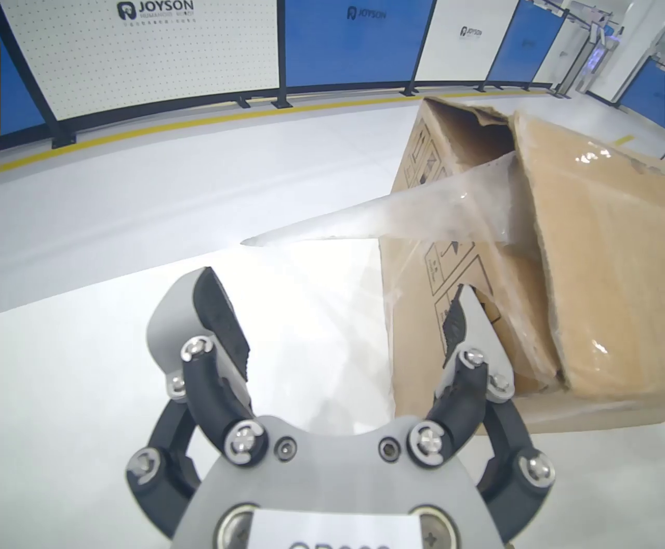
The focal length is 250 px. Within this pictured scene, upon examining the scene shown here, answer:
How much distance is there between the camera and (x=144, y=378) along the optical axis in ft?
0.639

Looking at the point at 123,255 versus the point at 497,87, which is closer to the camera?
the point at 123,255

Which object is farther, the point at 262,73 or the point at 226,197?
the point at 262,73

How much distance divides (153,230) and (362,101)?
6.958 ft

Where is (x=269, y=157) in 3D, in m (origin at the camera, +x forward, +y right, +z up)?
(1.484, -0.415, 0.708)

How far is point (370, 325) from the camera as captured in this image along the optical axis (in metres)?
0.252

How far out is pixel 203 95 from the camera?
5.427ft

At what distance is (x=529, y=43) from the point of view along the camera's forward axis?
2.983m

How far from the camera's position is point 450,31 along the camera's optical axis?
2288mm

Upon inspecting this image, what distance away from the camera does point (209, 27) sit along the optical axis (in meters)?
1.410

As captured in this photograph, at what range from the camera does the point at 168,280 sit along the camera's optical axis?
247mm

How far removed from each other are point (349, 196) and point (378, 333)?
1.175 metres

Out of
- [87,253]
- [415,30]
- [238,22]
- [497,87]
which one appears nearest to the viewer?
[87,253]

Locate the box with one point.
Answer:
(597, 251)

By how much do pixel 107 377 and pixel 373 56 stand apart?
9.158 feet

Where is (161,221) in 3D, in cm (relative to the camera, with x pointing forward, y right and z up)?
(106.4, -77.9, 23.5)

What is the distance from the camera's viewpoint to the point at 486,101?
2.886 m

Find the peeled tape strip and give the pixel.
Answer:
(374,221)

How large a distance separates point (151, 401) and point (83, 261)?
1112 mm
